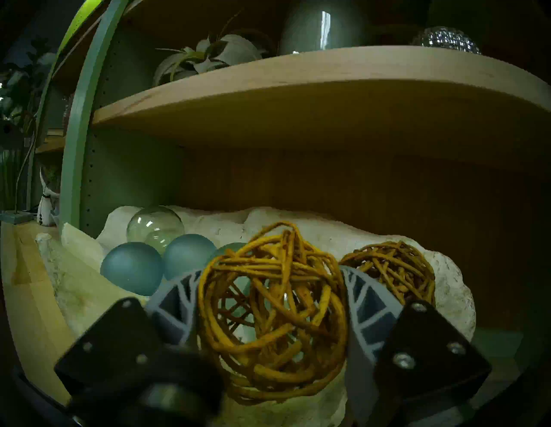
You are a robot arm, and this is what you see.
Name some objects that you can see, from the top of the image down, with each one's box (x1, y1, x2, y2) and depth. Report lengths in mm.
- air plant: [153, 11, 274, 87]; 274 mm
- clear glass ball: [126, 206, 185, 254]; 360 mm
- blue frosted glass ball: [163, 234, 216, 280]; 314 mm
- blue frosted glass ball: [100, 242, 163, 296]; 260 mm

